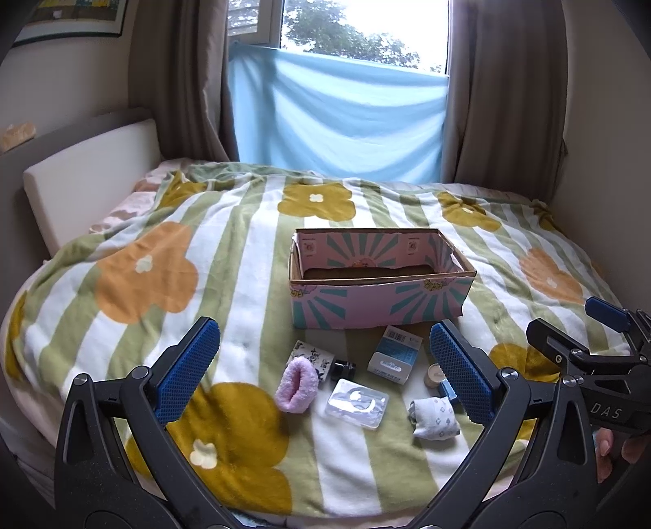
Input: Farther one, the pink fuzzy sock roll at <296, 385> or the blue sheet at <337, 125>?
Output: the blue sheet
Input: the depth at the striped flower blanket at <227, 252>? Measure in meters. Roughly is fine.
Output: approximately 0.53m
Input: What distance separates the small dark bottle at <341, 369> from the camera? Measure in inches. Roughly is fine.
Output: approximately 13in
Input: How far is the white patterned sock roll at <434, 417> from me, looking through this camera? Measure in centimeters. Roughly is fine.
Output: approximately 25cm
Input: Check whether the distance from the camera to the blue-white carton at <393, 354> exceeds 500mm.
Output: no
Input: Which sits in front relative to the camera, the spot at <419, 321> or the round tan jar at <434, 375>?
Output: the round tan jar at <434, 375>
